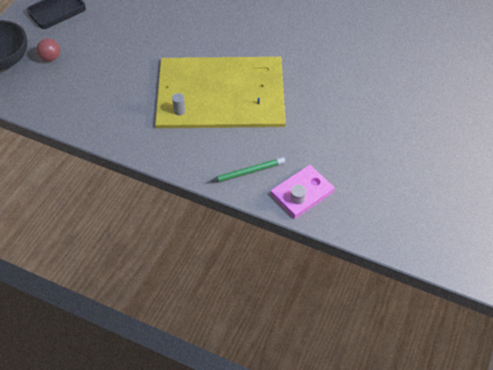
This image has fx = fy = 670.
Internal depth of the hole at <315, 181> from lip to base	0.9 cm
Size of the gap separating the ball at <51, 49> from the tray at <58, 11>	6.0 cm
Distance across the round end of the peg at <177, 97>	1.9 cm
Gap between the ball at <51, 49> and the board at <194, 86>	17.8 cm
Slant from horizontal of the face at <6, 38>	41°
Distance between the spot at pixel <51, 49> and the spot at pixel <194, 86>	25.8 cm
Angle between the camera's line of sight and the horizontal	54°
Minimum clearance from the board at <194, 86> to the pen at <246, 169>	6.8 cm
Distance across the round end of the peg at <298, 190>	2.2 cm
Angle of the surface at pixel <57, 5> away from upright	90°
